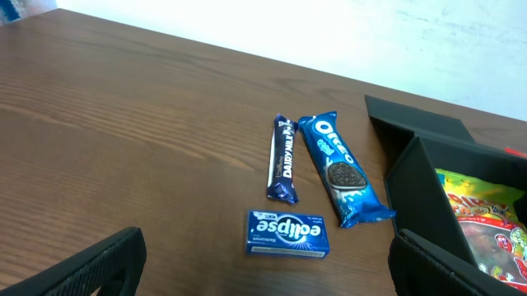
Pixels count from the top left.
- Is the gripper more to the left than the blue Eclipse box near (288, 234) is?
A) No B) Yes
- B) Yes
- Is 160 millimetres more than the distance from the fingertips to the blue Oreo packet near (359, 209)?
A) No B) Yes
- A) No
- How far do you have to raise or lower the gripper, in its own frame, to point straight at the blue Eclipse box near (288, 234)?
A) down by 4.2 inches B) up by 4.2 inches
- A) down by 4.2 inches
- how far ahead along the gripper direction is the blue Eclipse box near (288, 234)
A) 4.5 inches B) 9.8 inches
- A) 4.5 inches
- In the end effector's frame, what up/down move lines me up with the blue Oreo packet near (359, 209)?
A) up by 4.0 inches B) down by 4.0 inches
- B) down by 4.0 inches
